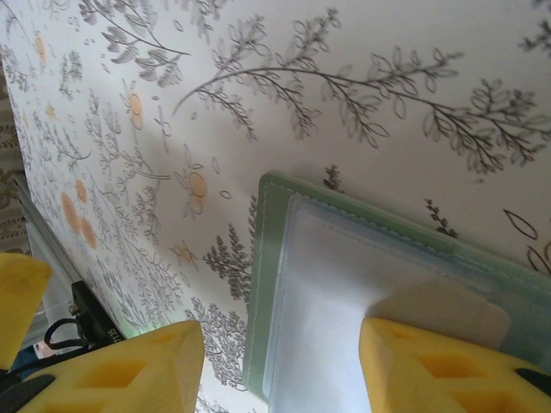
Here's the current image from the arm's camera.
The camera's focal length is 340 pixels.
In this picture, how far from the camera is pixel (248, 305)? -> 146 mm
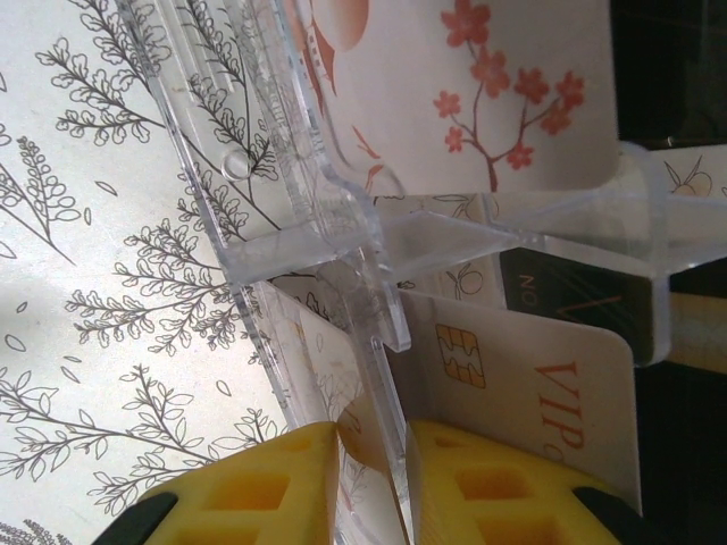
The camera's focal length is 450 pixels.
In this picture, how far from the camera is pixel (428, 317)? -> 74 mm
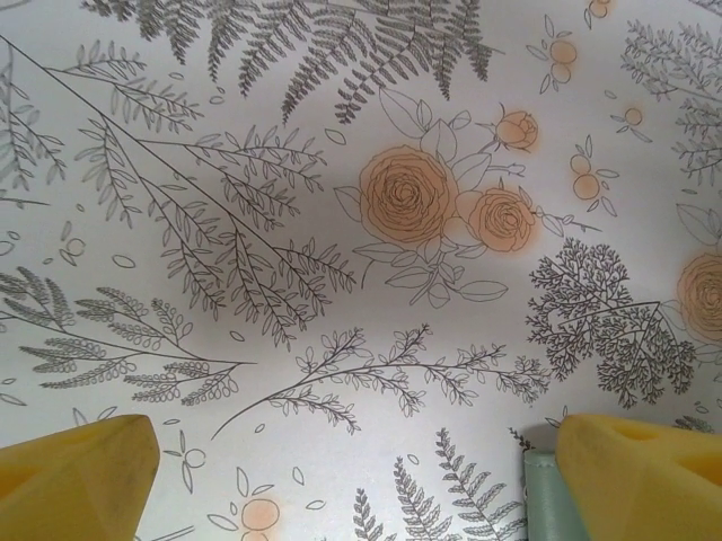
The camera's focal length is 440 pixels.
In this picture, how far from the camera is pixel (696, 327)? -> 191 mm
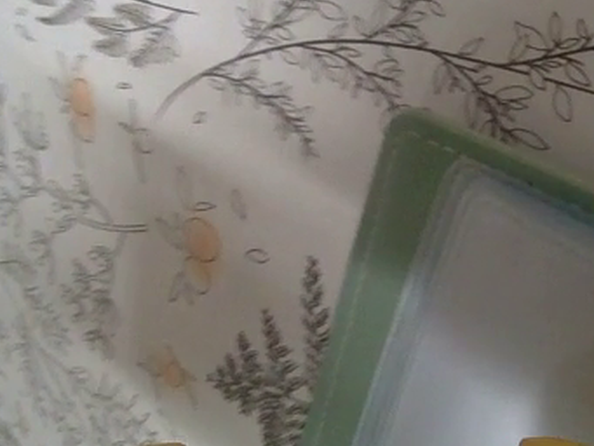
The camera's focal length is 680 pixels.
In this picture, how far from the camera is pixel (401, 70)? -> 118 mm
